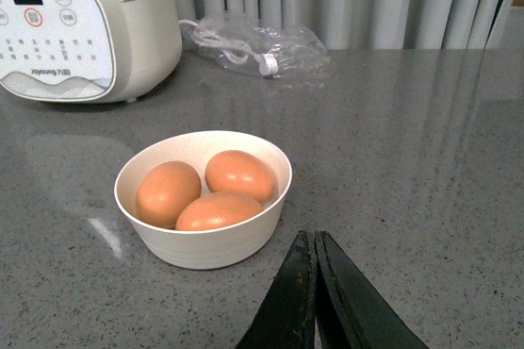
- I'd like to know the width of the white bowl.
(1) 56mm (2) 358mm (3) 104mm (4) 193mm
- 3
